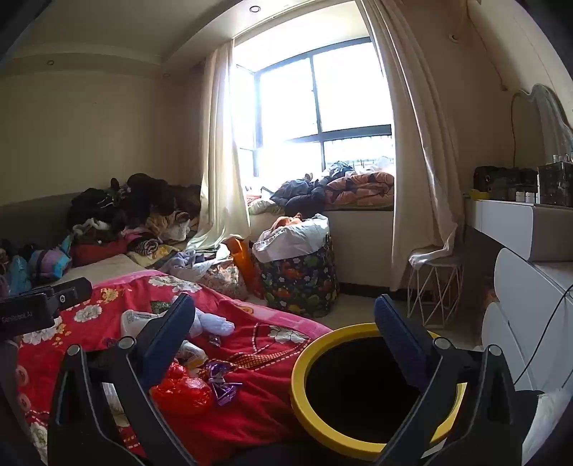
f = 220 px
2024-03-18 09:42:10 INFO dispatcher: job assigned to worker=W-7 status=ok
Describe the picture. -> A cluttered room with a tall window and pale curtains, piles of clothes, bags on a red floral cover, and a round yellow-rimmed container, seen past black gripper fingers.
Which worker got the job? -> The job was assigned to worker W-7.
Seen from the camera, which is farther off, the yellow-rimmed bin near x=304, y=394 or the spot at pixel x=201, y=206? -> The spot at pixel x=201, y=206
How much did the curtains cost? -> Can't tell from the photo.
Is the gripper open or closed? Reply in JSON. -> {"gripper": "open"}
